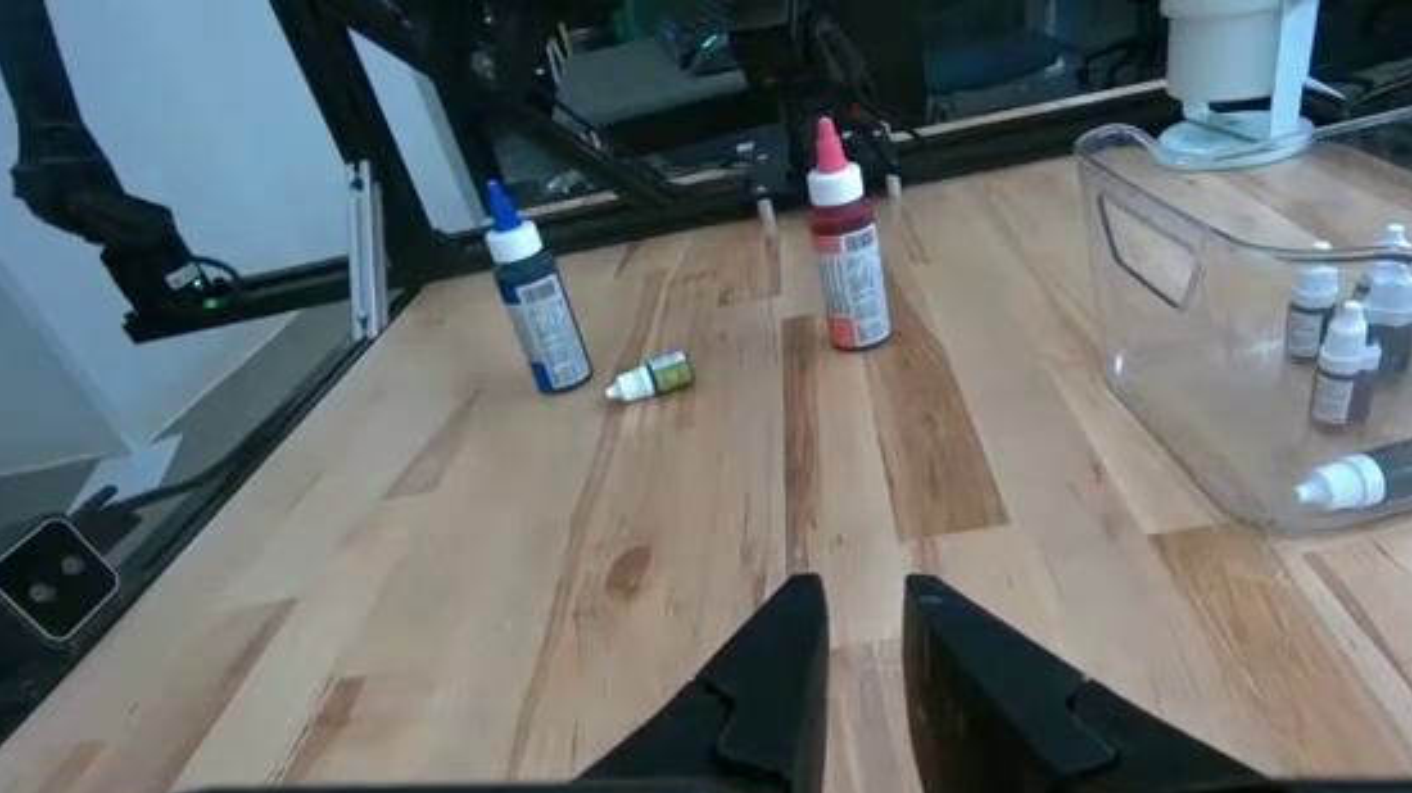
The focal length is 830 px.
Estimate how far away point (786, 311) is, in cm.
52.9
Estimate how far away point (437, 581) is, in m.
0.36
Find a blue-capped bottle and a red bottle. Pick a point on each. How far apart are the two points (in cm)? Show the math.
Blue-capped bottle: at (525, 265), depth ≈ 45.4 cm
Red bottle: at (843, 209), depth ≈ 42.5 cm
Gap across the image ≈ 17.4 cm
Depth gap = 45.4 - 42.5 = 2.9 cm
Straight-line distance = √(gap across the image² + depth gap²) = √(17.4² + 2.9²) = 17.6 cm
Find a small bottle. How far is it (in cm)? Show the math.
Position in the image: (661, 375)
Edge pixels: (606, 394), (689, 366)
Span in the image = √((689 - 606)² + (394 - 366)²) = 88 px
True span ≈ 4.8 cm
Distance = focal length × true span / span in the image = 830 × 4.8 / 88 = 45.3 cm
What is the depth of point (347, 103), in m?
0.67
